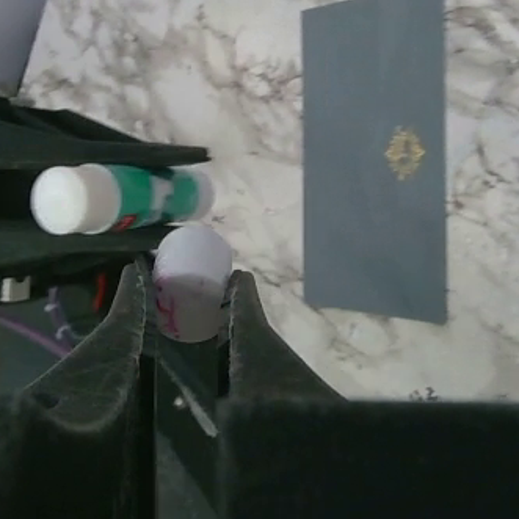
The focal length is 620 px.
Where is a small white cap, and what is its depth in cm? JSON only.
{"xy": [190, 273], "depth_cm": 13.5}
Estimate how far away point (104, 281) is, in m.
0.642
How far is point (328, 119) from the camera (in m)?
0.450
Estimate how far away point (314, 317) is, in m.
0.464
